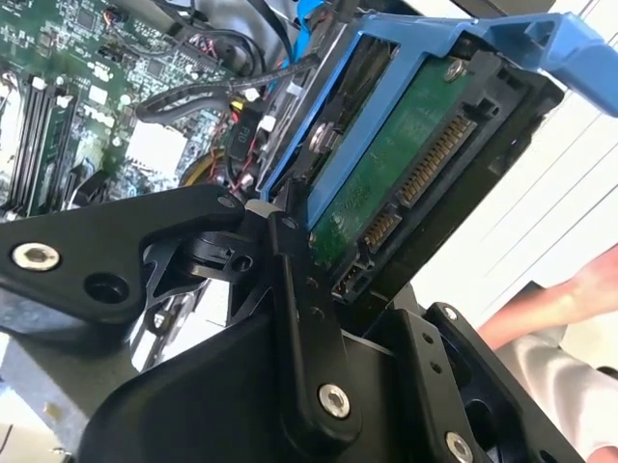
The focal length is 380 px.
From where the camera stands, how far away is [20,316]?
0.061 meters

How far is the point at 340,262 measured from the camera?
0.114m

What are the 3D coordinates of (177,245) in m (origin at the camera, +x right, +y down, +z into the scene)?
(-0.034, 0.004, 0.098)

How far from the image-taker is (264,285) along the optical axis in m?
0.101

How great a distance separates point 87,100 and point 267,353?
343 mm

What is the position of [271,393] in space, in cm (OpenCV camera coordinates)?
(-0.7, 3.0, 6.9)

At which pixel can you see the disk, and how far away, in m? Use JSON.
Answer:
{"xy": [396, 173], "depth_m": 0.106}

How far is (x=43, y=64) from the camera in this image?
1.038 ft

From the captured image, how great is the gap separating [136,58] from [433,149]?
30.3 cm

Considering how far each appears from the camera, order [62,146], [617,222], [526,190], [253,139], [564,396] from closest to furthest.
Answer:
[253,139] → [62,146] → [526,190] → [617,222] → [564,396]

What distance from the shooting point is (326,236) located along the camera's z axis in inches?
4.98

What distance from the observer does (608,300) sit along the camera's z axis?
55.2cm

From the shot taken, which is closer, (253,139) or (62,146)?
(253,139)

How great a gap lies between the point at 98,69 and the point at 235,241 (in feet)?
0.968

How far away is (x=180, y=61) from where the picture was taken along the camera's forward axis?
315 mm

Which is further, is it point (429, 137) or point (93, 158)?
point (93, 158)

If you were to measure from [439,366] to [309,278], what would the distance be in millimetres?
36

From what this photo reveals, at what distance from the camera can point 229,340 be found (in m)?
0.076
